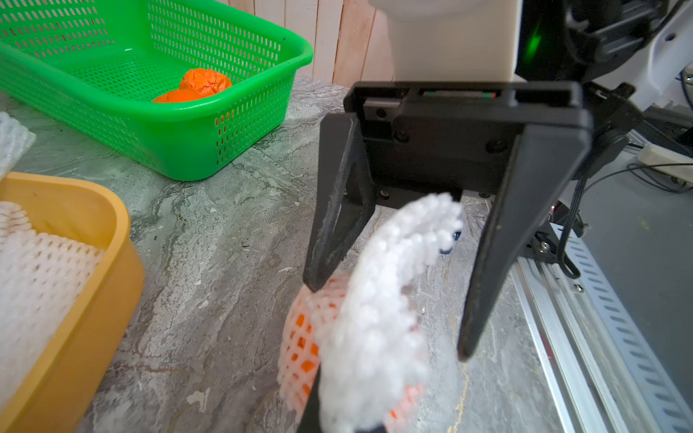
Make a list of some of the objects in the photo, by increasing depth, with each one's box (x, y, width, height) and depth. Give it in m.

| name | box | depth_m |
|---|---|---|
| yellow plastic bin | [0, 173, 144, 260] | 0.109 |
| orange in foam net | [153, 68, 79, 35] | 0.278 |
| orange fruit | [180, 68, 52, 29] | 0.283 |
| green plastic basket | [0, 0, 313, 181] | 0.354 |

